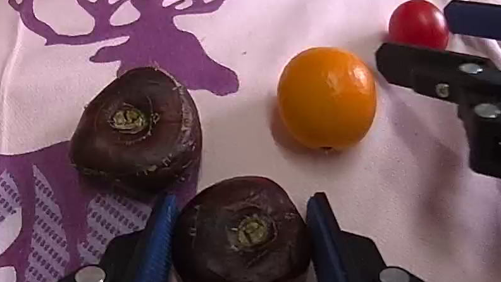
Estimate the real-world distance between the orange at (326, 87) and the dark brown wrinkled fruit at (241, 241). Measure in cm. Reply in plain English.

Best guess: 5.6 cm.

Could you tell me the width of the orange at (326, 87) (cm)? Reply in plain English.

Just about 3.4 cm.

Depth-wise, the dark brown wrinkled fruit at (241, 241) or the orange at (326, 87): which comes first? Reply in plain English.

Closer: the dark brown wrinkled fruit

